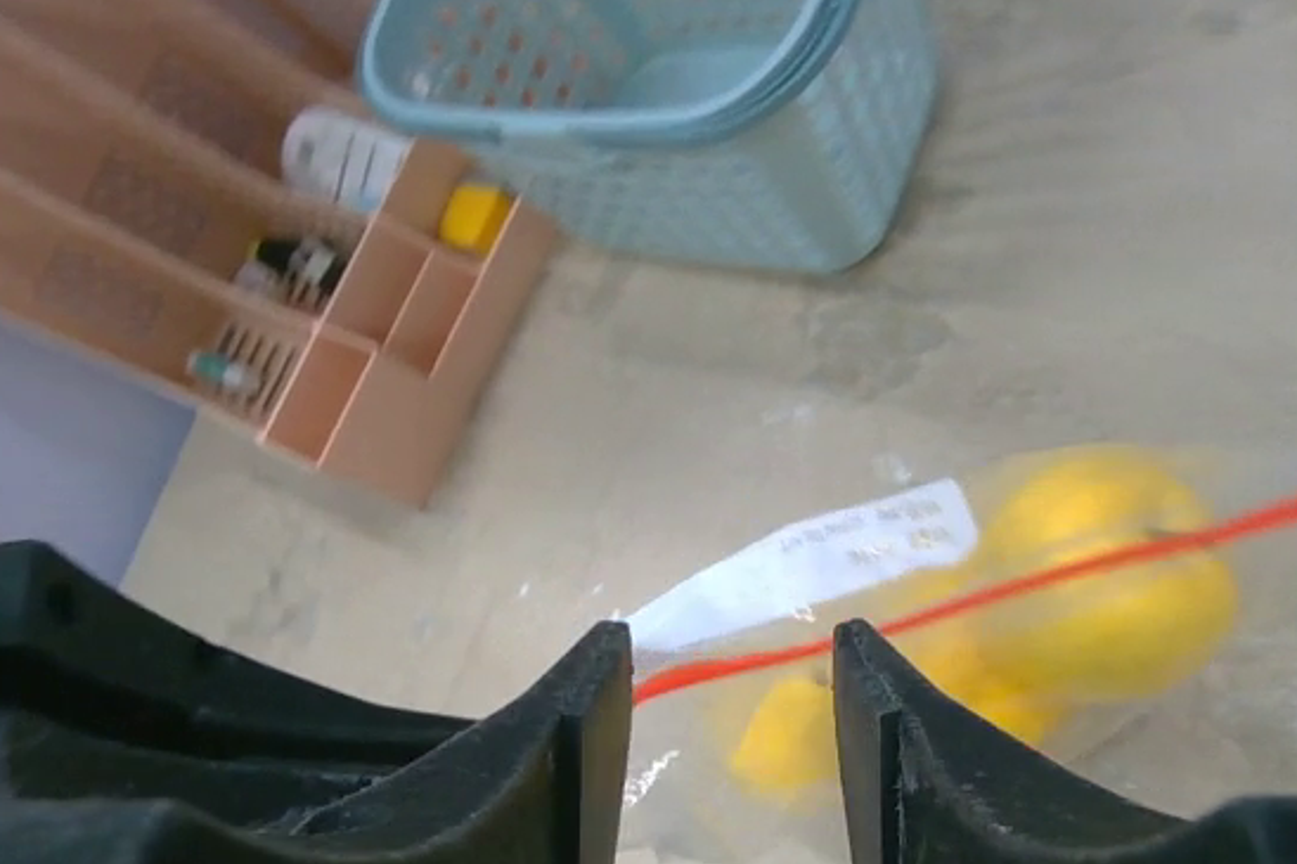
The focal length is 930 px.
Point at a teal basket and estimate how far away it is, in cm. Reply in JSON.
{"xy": [725, 110], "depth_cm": 38.2}
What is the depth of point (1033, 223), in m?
0.497
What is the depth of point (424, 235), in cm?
63.2
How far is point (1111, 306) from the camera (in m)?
0.466
